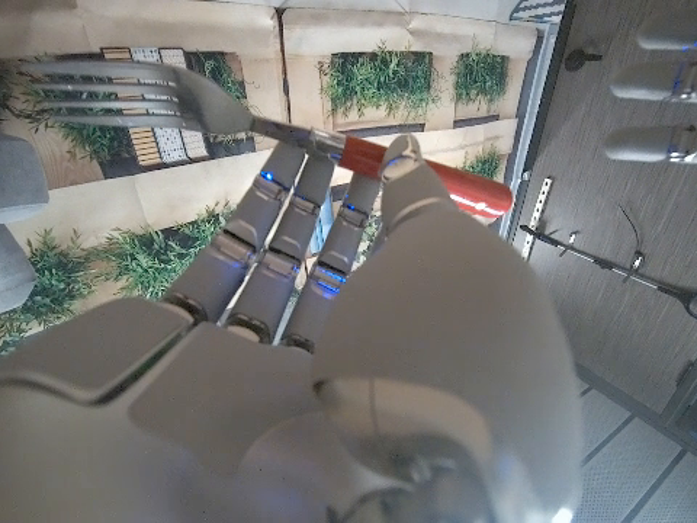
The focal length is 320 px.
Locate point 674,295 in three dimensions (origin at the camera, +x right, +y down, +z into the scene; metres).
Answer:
(1.470, 0.144, 1.446)

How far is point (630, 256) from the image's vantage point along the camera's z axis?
1572 mm

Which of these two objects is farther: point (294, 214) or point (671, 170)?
point (671, 170)

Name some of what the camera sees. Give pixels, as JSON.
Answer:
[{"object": "red handle", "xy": [450, 185]}, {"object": "metal tines", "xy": [132, 93]}]

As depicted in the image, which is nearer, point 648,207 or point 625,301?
point 648,207

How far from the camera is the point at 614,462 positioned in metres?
1.399

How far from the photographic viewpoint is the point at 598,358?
1.787 metres

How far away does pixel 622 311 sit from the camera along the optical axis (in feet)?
5.383

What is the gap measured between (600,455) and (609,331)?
23.72 inches

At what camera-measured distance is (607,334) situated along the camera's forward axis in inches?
67.92

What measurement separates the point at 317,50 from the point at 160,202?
0.328m

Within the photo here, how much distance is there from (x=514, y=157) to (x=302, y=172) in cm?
95.1

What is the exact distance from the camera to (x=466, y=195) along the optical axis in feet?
0.502

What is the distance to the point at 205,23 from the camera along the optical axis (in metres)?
0.434

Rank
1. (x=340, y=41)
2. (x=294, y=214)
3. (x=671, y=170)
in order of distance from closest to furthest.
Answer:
1. (x=294, y=214)
2. (x=340, y=41)
3. (x=671, y=170)

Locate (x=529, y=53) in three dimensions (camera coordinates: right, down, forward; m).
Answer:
(0.443, -0.471, 0.804)

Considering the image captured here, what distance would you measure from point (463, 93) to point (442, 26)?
0.132 metres

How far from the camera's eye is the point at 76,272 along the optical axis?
0.431m
